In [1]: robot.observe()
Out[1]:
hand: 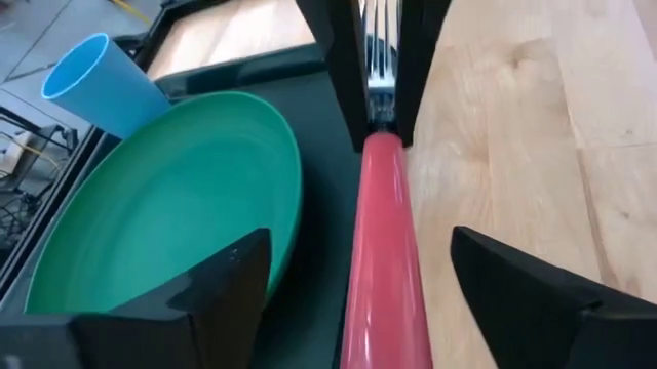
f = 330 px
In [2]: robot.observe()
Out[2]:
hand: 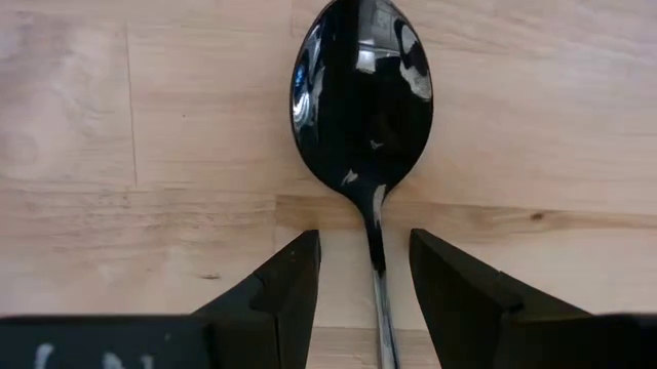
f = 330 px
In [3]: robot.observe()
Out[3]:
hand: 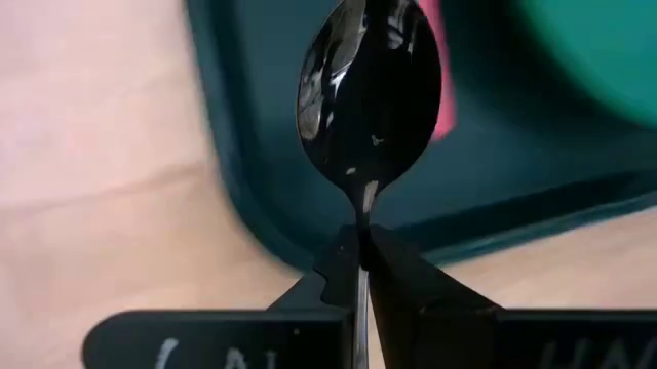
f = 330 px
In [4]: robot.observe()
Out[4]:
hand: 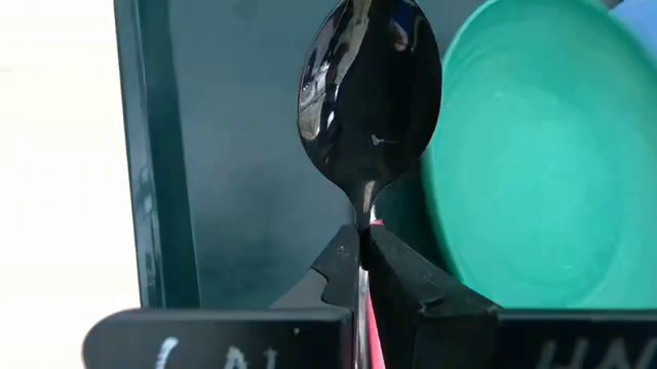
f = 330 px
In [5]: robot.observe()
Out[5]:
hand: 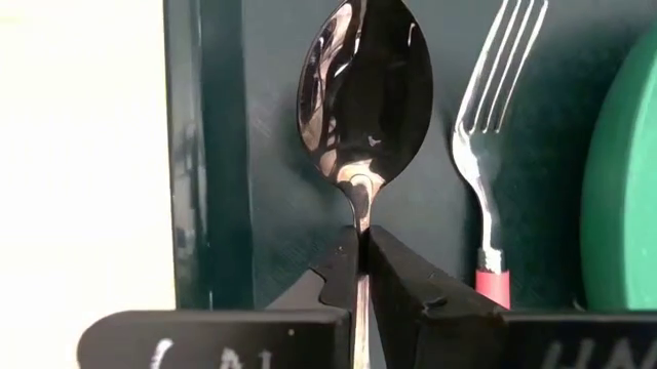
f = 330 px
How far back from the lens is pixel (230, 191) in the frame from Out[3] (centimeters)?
14.6
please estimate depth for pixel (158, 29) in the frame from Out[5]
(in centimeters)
11.0
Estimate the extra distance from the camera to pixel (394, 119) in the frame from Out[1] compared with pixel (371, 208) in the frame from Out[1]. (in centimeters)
2.8
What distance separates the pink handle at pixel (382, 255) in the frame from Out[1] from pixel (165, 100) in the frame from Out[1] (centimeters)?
35.4
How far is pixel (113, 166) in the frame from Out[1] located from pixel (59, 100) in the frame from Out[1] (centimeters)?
6.9
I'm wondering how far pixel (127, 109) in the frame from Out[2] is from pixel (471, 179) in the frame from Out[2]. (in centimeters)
11.0
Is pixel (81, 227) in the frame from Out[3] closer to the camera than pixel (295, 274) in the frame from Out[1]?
yes
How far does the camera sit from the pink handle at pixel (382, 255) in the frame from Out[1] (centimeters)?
7.6
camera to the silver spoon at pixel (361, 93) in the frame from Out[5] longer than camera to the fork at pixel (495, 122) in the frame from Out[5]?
no
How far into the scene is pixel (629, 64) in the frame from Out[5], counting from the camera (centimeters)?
11.8
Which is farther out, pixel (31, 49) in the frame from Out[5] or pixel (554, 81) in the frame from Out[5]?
pixel (554, 81) in the frame from Out[5]
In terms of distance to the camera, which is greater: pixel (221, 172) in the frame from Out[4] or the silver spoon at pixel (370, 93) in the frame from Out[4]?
pixel (221, 172) in the frame from Out[4]
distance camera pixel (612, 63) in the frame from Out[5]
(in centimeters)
15.6
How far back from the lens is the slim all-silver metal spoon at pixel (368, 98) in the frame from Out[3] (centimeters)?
9.6
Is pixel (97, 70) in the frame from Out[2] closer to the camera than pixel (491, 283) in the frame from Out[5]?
yes
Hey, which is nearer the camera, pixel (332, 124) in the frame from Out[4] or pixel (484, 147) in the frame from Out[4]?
pixel (332, 124) in the frame from Out[4]
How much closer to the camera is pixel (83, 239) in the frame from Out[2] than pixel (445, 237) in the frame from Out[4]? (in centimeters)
6.1
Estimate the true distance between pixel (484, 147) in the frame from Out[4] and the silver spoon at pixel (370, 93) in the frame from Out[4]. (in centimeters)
16.8
